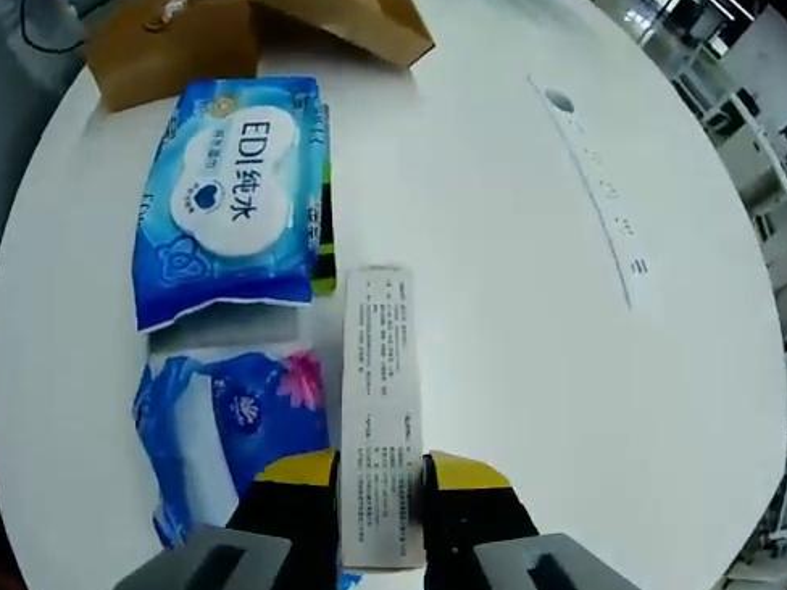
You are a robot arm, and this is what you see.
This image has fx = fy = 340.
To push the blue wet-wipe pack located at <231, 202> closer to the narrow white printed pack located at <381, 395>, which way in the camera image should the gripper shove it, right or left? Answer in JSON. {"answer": "right"}
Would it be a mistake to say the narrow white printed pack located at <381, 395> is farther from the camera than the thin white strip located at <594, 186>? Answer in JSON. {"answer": "yes"}
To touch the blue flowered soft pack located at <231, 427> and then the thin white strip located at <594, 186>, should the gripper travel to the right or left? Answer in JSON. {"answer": "right"}
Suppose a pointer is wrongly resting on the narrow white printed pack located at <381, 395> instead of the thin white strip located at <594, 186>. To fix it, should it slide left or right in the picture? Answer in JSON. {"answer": "right"}
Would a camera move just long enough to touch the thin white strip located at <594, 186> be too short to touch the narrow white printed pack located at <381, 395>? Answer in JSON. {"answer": "no"}
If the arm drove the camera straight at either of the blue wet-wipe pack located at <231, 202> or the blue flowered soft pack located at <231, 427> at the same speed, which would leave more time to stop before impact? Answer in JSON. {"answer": "the blue wet-wipe pack"}
